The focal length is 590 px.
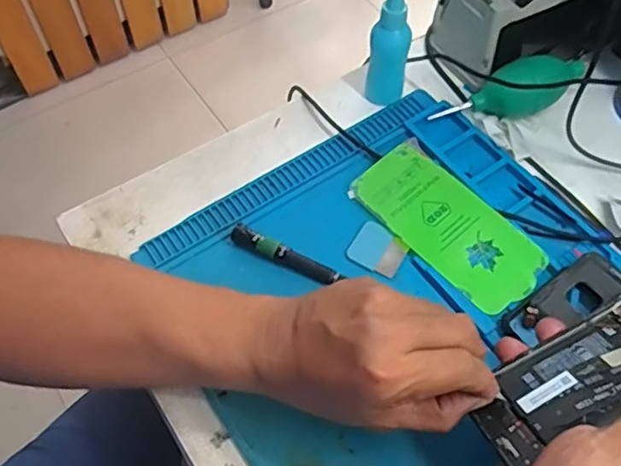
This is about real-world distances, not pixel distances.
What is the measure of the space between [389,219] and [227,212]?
5.35 inches

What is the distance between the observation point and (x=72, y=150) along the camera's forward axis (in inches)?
62.39

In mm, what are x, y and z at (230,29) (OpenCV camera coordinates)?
(-235, -601, 1755)

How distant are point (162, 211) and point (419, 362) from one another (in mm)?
271

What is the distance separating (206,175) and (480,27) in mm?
274

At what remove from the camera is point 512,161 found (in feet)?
1.688

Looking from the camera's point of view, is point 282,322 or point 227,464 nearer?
point 282,322

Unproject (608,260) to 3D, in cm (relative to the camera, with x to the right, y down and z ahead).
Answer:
(22.7, 2.1, 45.2)

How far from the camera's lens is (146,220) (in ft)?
1.616

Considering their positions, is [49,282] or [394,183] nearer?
[49,282]

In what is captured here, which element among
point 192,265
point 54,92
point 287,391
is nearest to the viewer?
point 287,391

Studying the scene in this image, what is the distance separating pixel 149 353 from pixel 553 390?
0.243 metres

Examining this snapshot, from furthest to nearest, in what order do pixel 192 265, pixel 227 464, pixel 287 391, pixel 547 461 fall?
pixel 192 265, pixel 227 464, pixel 287 391, pixel 547 461

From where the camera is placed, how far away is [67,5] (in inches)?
59.55

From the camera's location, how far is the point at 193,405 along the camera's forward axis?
16.26 inches

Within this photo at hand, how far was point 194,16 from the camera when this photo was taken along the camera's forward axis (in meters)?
1.683

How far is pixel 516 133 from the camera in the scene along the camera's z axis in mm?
527

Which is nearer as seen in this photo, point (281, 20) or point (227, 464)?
point (227, 464)

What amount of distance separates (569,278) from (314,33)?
4.997 ft

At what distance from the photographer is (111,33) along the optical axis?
160.2 centimetres

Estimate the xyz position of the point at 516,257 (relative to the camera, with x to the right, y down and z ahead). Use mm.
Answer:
(161, 19, 462)

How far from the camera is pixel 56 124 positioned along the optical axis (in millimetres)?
1587

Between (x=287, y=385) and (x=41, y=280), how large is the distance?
16.0 centimetres
